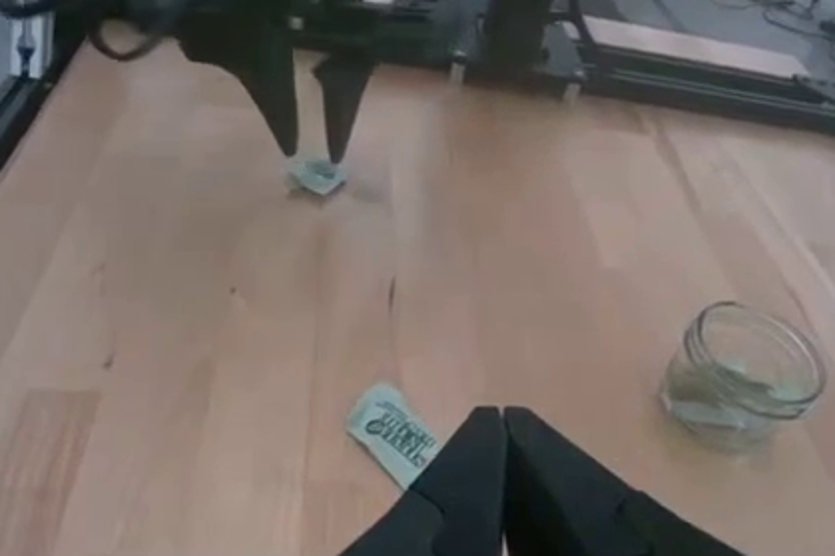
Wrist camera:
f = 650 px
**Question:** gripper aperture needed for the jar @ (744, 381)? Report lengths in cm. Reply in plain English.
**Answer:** The span of the jar @ (744, 381) from edge to edge is 6.6 centimeters.

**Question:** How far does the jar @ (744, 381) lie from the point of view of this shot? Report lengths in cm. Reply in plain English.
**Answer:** Looking through the camera, the jar @ (744, 381) is about 32.4 centimeters away.

